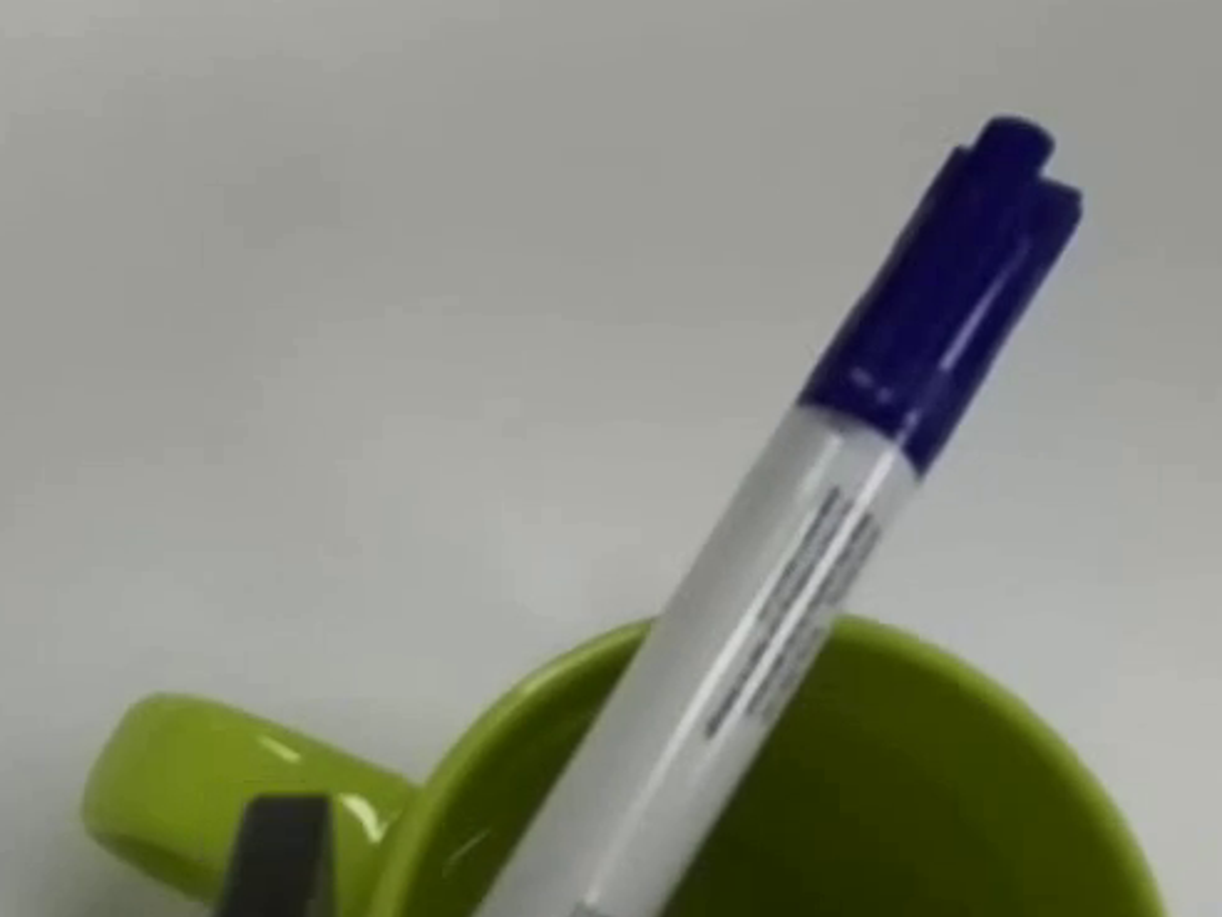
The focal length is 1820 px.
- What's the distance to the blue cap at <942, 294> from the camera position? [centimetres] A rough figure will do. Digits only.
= 18
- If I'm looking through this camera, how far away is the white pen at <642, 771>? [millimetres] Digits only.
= 167
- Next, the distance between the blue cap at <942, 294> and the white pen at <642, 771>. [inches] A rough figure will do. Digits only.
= 2
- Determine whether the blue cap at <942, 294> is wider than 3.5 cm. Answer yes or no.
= no
